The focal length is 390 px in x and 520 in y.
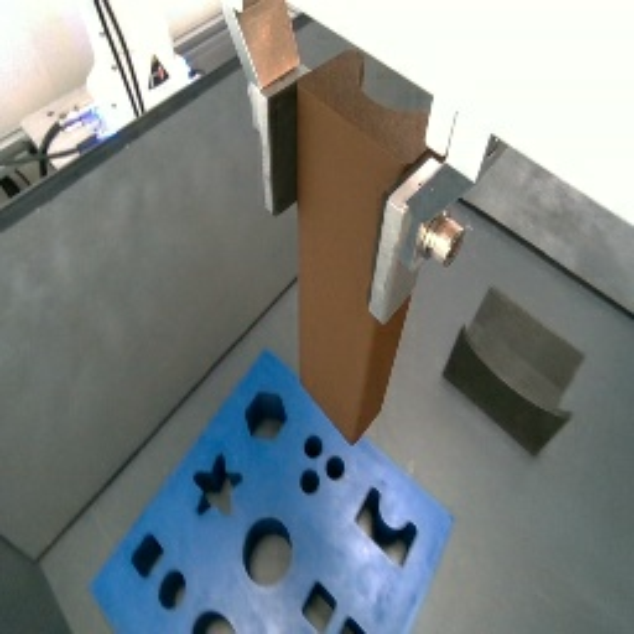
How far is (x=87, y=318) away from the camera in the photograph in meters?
0.396

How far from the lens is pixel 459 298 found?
1.731 ft

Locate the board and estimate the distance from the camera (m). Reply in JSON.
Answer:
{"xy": [179, 508], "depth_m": 0.354}

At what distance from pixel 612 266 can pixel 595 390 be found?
14.1 cm

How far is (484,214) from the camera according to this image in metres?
0.592

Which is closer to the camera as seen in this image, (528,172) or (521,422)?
(521,422)

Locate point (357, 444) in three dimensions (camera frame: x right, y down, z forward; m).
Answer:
(0.047, 0.092, 0.382)

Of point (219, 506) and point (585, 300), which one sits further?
point (585, 300)

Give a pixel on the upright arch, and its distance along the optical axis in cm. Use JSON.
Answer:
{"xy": [350, 261], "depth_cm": 15.3}

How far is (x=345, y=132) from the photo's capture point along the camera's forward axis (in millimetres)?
124

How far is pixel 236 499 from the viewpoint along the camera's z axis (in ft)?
1.177

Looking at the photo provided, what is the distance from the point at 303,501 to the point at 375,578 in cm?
7.9

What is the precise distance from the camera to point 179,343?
44.9cm

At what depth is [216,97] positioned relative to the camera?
0.464 meters

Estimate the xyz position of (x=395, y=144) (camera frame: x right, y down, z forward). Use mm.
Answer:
(26, -39, 116)

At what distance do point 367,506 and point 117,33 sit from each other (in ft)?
1.723

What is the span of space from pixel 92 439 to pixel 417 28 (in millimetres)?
430

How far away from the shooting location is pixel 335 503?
35.7 cm
